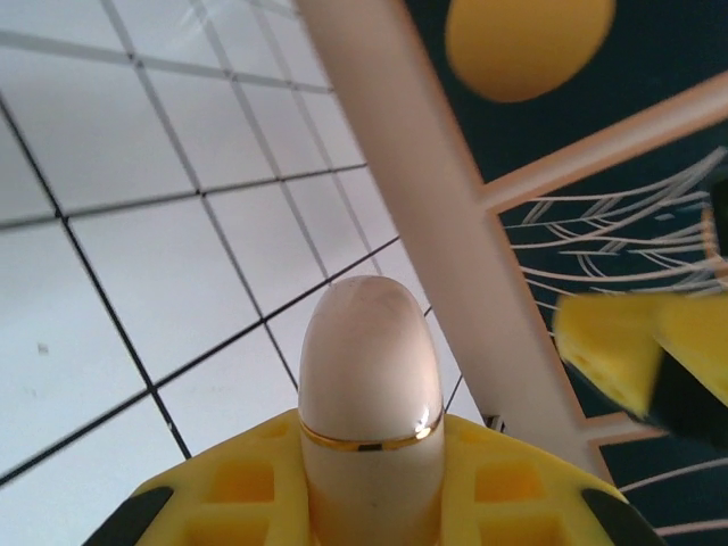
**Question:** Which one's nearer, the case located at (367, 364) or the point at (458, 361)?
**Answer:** The case located at (367, 364)

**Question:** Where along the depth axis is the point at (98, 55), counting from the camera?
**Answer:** 28.3 cm

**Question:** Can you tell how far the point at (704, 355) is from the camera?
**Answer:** 13.4 cm

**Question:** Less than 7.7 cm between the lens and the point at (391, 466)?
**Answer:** Yes

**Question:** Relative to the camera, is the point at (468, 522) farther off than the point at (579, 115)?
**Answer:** No

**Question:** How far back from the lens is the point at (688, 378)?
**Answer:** 20.4 cm

